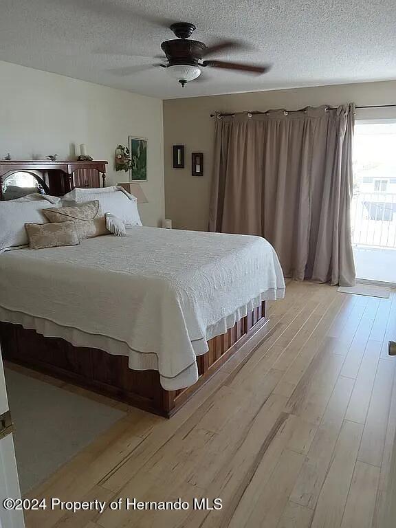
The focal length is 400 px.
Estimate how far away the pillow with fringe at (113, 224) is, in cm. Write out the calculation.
Endpoints: (105, 213), (125, 235)
Physical span ≈ 26.6 cm
Apparent span = √((125 − 105)² + (235 − 213)²) = 30 px
Distance = focal length × physical span ÷ apparent span = 400 × 26.6 ÷ 30 = 354.7 cm
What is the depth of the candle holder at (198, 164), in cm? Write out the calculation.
Endpoints: (197, 152), (197, 176)
Physical span ≈ 35.0 cm
Apparent span = 176 − 152 = 24 px
Distance = focal length × physical span ÷ apparent span = 400 × 35.0 ÷ 24 = 583.3 cm
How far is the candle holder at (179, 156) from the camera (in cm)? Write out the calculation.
Endpoints: (178, 144), (178, 168)
Physical span ≈ 35.5 cm
Apparent span = 168 − 144 = 24 px
Distance = focal length × physical span ÷ apparent span = 400 × 35.5 ÷ 24 = 591.7 cm
